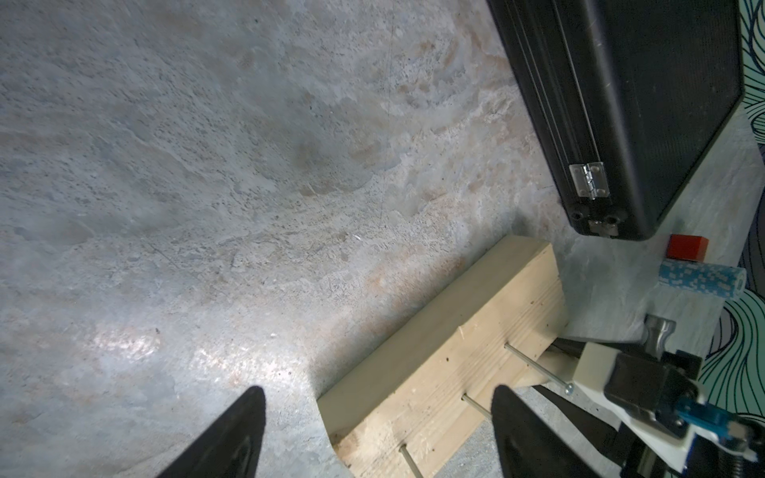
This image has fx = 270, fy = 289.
- gap between jaw tips and the black case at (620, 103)?
(a) 0.855 m
(b) 0.364 m
(c) 0.238 m
(d) 0.558 m
- (c) 0.238 m
